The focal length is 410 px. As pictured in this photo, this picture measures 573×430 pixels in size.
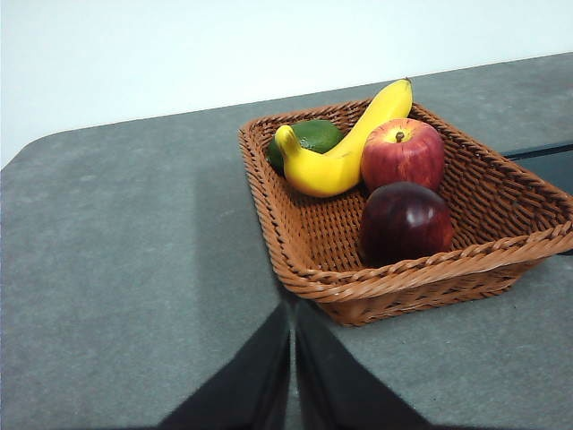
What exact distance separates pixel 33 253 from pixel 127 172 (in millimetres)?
165

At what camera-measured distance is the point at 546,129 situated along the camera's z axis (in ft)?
1.649

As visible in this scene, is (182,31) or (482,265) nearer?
(482,265)

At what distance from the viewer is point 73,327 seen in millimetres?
293

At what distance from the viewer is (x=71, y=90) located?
2.137 ft

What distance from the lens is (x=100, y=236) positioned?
39.2 cm

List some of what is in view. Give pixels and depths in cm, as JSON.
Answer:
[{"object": "yellow banana", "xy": [345, 147], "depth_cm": 38.6}, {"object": "red apple", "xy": [402, 152], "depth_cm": 32.4}, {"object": "plum", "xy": [406, 223], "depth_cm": 26.1}, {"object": "green fruit", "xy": [310, 135], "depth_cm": 40.8}]

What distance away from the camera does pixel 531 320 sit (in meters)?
0.259

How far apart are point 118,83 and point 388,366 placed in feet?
2.028

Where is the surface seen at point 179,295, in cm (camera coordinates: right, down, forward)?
(-8.7, 6.1, 31.1)

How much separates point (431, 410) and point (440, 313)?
2.83 inches

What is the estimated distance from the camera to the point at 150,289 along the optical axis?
319 millimetres

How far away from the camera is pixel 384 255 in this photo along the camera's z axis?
27.5 centimetres

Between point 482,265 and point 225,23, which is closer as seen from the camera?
point 482,265

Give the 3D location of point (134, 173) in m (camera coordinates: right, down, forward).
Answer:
(-0.198, -0.053, 0.510)

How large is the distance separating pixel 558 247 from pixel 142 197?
0.389 metres

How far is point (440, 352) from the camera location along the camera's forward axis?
24.6 centimetres

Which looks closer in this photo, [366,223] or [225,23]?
[366,223]
